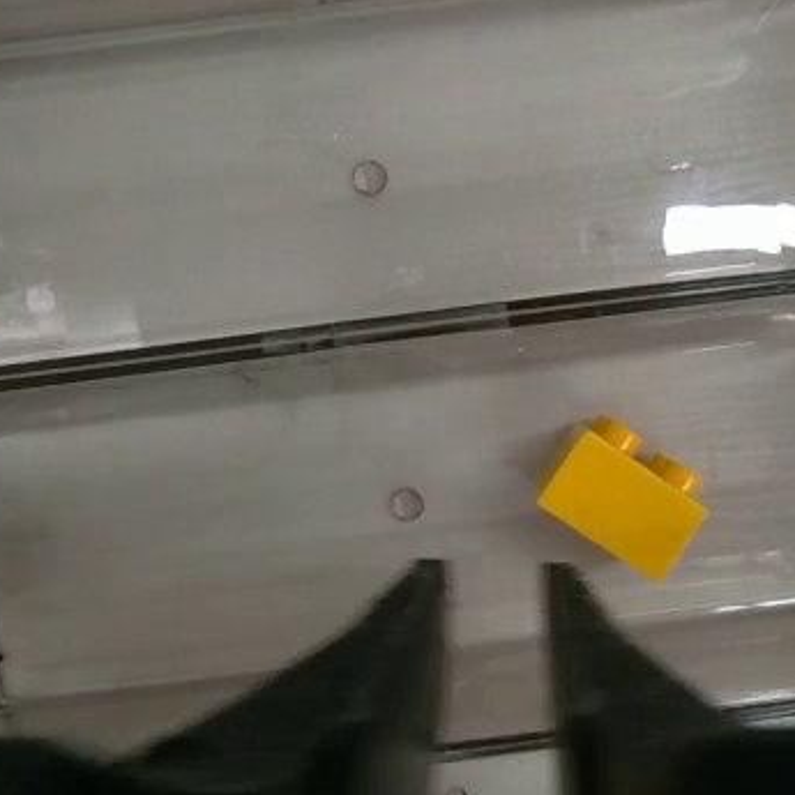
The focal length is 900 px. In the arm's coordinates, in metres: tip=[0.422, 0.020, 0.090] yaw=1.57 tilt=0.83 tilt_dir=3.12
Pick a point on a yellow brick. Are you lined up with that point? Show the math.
Yellow brick: pixel (634, 508)
Where the gripper would land, going straight down: (497, 527)
Gap right in the picture ≈ 0.029 m
Gap up in the picture ≈ 0.007 m
Picture right, in the arm's axes = (cos(yaw), sin(yaw)) = (cos(1.57), sin(1.57)) = (0.001, 1.000)
Picture up, in the arm's axes = (-sin(yaw), cos(yaw)) = (-1.000, 0.001)
Move = gap right × picture right + gap up × picture up = 0.029 × (0.001, 1.000) + 0.007 × (-1.000, 0.001) = (-0.007, 0.029) m
Target = tip + move = (0.422, 0.020) + (-0.007, 0.029) = (0.415, 0.049) m
Distance to move = √((-0.007)² + 0.029²) = 0.030 m
Lined up (within 0.02 m)? 0.030 ≥ 0.02, so no
